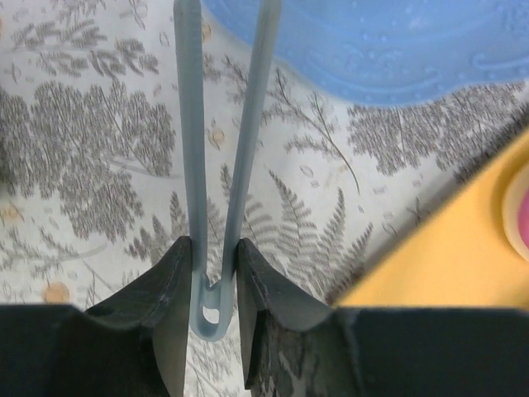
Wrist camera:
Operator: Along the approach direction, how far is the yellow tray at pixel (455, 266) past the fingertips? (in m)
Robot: About 0.022 meters.
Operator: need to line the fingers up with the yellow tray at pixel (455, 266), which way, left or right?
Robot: Right, I think.
